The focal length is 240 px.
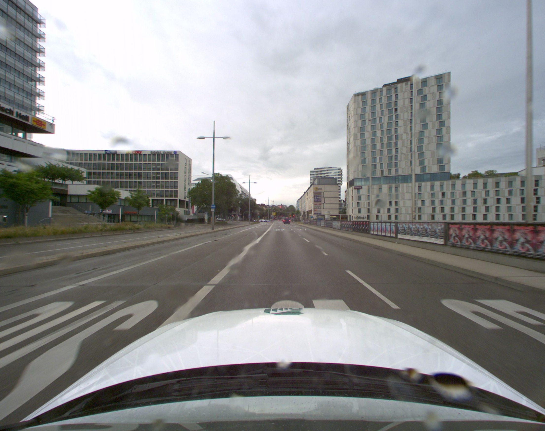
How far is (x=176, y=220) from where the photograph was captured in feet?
265

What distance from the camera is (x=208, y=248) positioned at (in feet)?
43.6

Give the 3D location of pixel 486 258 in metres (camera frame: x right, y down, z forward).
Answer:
(6.89, 1.37, 7.41)

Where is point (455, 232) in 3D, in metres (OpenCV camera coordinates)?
(6.88, 0.62, 8.67)

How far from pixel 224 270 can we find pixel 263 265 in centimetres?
137

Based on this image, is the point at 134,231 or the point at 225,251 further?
the point at 134,231

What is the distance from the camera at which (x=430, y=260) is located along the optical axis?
7.90 m

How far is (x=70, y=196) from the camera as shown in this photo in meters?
56.7

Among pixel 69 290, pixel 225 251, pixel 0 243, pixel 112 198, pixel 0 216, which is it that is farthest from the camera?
pixel 0 216

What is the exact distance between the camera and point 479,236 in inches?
301

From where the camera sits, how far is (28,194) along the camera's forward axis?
864 inches

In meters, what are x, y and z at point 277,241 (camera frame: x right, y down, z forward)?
(0.43, 1.82, 17.30)

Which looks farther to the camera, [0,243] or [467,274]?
[0,243]

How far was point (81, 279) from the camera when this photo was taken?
6.50 metres

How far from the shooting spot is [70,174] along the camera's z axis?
56.8 meters

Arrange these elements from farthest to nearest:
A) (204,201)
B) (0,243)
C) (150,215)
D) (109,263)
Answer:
(204,201) > (150,215) > (0,243) > (109,263)

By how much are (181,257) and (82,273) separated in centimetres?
327

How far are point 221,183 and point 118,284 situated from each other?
239 ft

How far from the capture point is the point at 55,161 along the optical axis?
69.0 m

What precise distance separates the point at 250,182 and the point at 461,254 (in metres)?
65.8

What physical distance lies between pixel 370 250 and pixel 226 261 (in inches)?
266

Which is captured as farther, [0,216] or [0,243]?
[0,216]

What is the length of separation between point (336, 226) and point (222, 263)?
20671 mm
